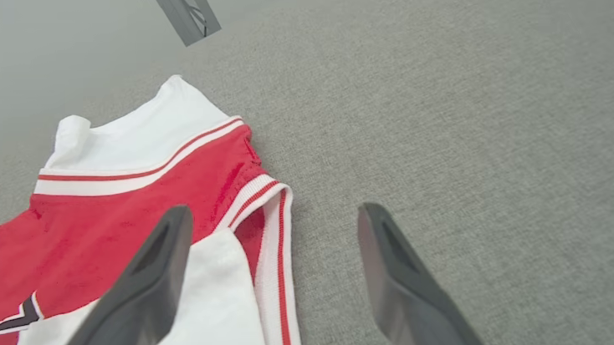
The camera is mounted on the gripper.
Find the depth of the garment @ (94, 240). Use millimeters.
228 mm
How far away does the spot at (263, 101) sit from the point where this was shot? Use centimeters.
27.6 cm
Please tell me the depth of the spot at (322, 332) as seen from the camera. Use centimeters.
16.6 cm
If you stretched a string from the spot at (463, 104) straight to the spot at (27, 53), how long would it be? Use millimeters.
690 mm
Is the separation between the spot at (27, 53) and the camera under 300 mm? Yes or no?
no
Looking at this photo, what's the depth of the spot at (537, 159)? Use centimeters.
18.8 cm
